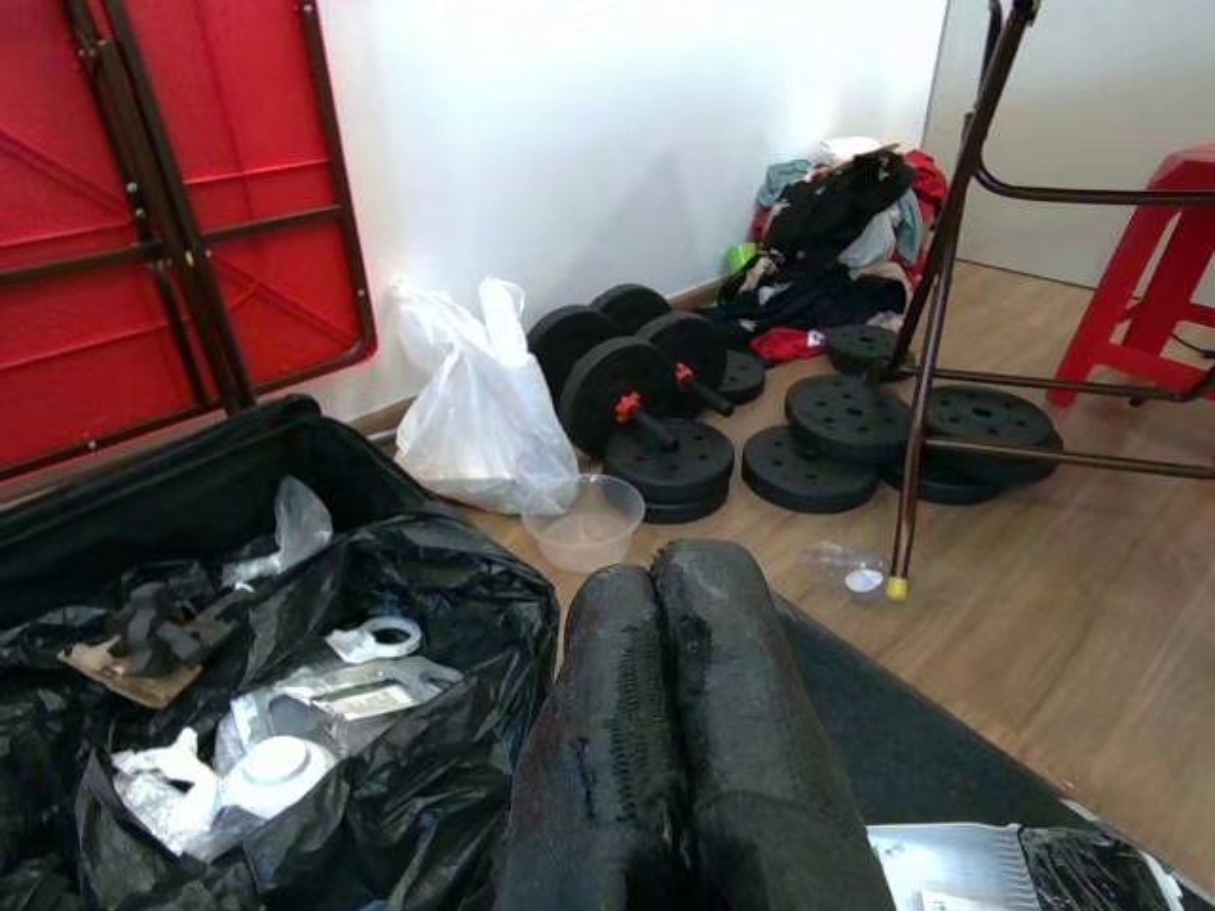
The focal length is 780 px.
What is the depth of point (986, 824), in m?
0.684
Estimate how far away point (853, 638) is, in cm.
94.4
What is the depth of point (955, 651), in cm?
92.6
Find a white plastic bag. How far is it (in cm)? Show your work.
Position in the image: (483, 441)
Opposite edges: (482, 281), (488, 509)
Size in the image = √((488 − 482)² + (509 − 281)²) = 228 px
Physical size ≈ 34.2 cm
Depth = focal length × physical size ÷ size in the image = 780 × 34.2 ÷ 228 = 117.0 cm
